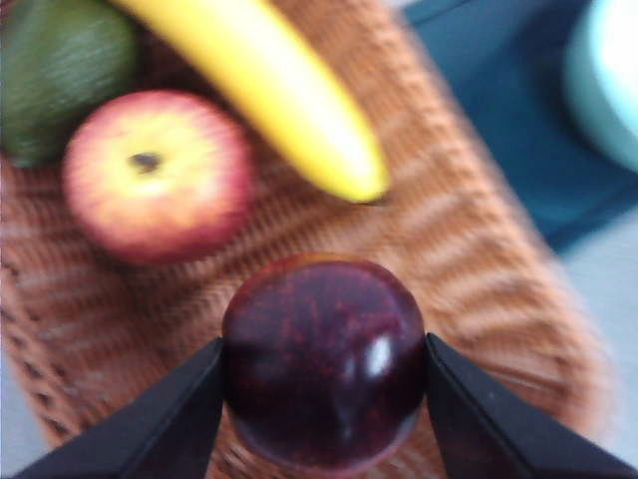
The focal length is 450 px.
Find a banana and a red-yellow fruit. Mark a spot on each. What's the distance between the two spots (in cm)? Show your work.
Banana: pixel (269, 89), depth ≈ 19.1 cm
Red-yellow fruit: pixel (154, 175), depth ≈ 16.0 cm
Gap across the image ≈ 5.5 cm
Depth gap = 19.1 - 16.0 = 3.1 cm
Distance = √(gap across the image² + depth gap²) = √(5.5² + 3.1²) = 6.3 cm
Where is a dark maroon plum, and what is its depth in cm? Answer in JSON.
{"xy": [324, 360], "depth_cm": 10.0}
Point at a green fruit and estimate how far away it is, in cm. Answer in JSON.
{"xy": [60, 74], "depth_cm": 17.9}
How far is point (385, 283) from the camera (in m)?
0.114
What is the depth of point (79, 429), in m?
0.161
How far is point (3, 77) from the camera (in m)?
0.179
